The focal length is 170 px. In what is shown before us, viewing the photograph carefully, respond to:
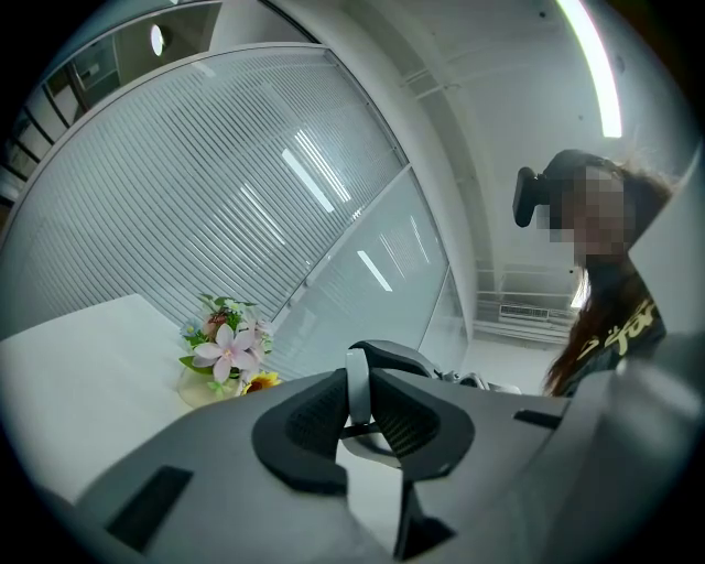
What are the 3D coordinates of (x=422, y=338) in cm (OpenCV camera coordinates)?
(57.1, 46.0, 128.2)

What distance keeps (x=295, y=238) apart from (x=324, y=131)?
0.59 m

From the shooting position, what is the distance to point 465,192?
174.6 cm

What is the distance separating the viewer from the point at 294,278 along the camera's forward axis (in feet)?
2.04

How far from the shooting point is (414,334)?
47.17 inches

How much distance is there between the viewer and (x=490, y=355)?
237.1 cm

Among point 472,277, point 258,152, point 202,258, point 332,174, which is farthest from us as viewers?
point 472,277

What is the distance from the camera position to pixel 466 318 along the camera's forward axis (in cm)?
221.1

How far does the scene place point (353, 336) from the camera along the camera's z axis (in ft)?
2.67

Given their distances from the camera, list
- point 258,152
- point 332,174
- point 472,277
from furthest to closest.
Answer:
point 472,277 > point 332,174 > point 258,152

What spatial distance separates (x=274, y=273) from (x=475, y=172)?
7.592ft

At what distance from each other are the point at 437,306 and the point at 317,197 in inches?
53.28

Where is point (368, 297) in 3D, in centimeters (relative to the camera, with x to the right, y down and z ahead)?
(8.0, 7.8, 86.9)

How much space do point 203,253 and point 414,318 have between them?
1.26m

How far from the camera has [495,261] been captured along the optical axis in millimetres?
2115

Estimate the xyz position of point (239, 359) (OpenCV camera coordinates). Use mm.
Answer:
(-154, 104, 189)

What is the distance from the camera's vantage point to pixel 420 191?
1.18 meters

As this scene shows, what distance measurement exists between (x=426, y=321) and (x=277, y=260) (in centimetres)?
123.3

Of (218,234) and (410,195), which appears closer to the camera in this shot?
(218,234)

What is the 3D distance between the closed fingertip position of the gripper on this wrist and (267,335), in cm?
23.7

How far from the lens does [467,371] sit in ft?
7.85

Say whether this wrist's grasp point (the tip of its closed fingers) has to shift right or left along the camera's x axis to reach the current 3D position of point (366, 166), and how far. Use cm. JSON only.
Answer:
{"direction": "right", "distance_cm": 6.7}

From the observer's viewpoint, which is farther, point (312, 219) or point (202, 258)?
point (312, 219)

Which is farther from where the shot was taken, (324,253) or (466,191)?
(466,191)

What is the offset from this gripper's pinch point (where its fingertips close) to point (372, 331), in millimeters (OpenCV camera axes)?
(101, 214, 794)

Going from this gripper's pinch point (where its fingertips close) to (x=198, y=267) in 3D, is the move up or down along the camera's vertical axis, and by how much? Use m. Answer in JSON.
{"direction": "up", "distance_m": 0.104}

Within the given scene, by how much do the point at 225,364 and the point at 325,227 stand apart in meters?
0.64
